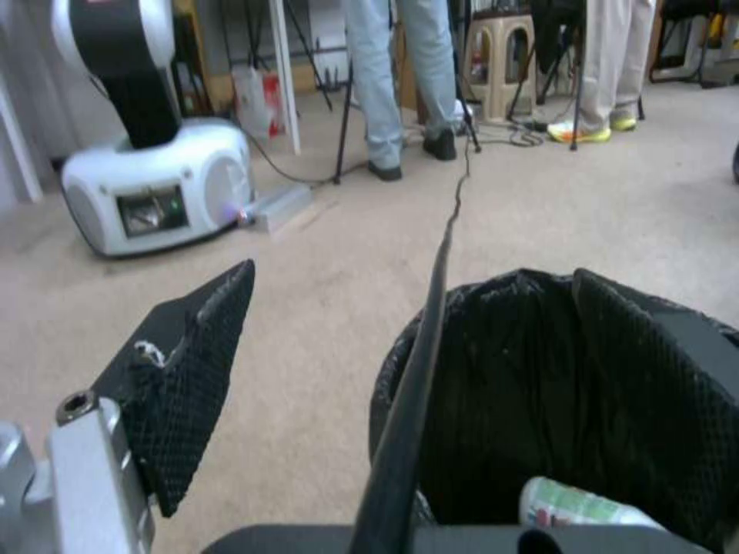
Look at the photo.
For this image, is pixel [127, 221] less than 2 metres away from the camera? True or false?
True.
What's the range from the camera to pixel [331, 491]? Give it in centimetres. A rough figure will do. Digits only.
50
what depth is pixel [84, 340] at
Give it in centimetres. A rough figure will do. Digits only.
81
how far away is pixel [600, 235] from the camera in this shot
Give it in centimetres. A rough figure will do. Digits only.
96
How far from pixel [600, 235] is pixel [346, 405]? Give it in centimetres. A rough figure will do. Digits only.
77
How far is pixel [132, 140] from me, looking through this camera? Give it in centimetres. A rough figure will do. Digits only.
109
